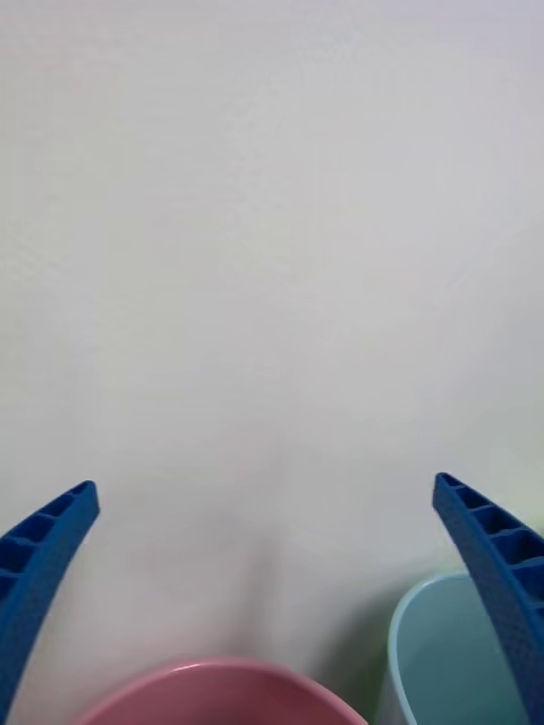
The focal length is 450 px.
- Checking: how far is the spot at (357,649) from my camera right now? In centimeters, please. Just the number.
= 29.1
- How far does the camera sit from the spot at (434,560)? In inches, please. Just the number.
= 11.8
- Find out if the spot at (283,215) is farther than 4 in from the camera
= yes
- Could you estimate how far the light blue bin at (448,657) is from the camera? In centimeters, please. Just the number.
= 29.8
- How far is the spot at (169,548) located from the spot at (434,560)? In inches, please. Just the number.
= 7.4
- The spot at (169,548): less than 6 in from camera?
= no
